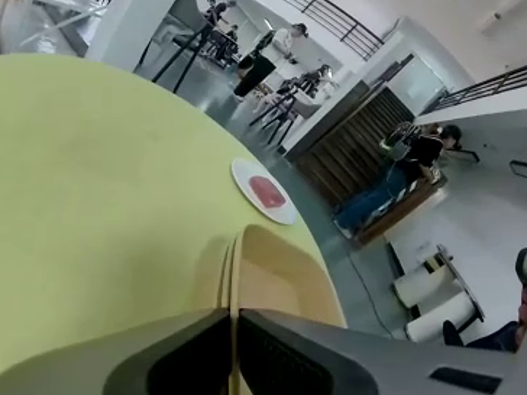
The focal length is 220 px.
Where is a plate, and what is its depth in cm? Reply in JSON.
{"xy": [245, 171], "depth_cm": 37.4}
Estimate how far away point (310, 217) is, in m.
1.85
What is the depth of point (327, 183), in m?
2.72
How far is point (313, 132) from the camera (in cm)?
238.8
